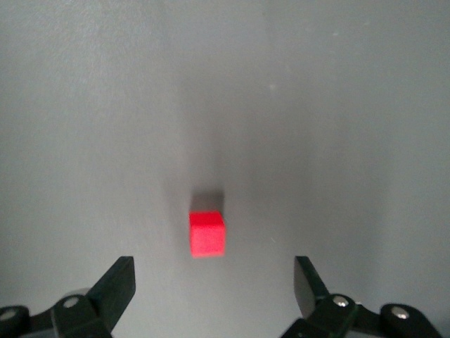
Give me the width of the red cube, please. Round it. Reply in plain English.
Probably around 4 cm.

